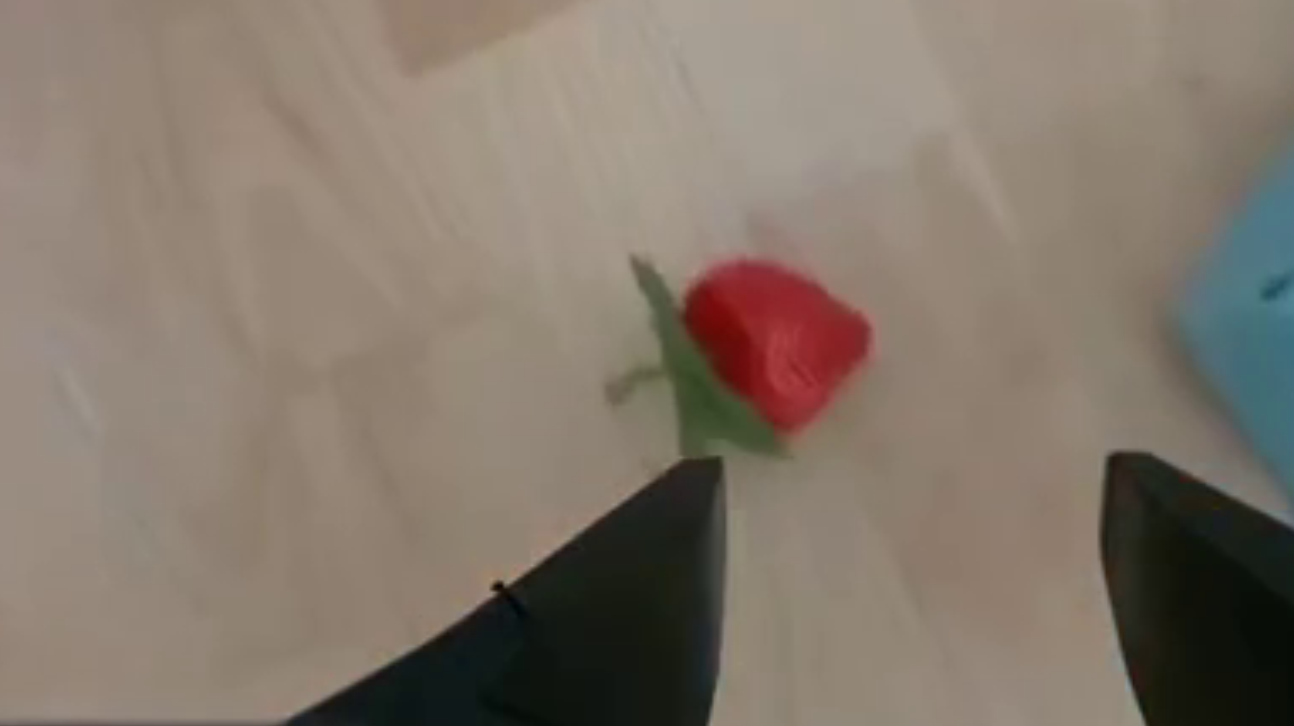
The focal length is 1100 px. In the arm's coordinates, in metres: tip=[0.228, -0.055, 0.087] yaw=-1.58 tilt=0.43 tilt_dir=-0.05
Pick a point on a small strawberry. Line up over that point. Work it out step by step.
Small strawberry: at (768, 342)
Spot straight below the gripper: (852, 445)
Gap right in the image ≈ -0.015 m
Gap up in the image ≈ 0.019 m
Image right, in the arm's axes = (cos(yaw), sin(yaw)) = (cos(-1.58), sin(-1.58)) = (-0.009, -1.000)
Image up, in the arm's axes = (-sin(yaw), cos(yaw)) = (1.000, -0.009)
Move = gap right × image right + gap up × image up = -0.015 × (-0.009, -1.000) + 0.019 × (1.000, -0.009) = (0.019, 0.015) m
New position = tip + move = (0.228, -0.055) + (0.019, 0.015) = (0.247, -0.040) m
Length of the move = √(0.019² + 0.015²) = 0.024 m
Lined up before moving (within 0.02 m)? 0.024 ≥ 0.02, so no
